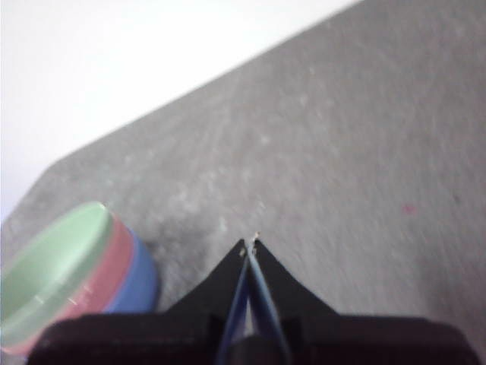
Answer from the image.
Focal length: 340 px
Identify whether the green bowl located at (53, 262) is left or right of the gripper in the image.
left
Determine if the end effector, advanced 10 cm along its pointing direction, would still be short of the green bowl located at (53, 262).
yes
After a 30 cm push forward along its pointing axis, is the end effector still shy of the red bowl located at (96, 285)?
no
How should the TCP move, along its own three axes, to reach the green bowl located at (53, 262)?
left 22.6 cm; down 15.9 cm; forward 22.3 cm
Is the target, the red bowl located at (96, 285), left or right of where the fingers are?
left
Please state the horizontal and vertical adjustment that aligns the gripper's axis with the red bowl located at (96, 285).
left 13.0 cm; down 11.6 cm
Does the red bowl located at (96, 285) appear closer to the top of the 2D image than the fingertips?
no
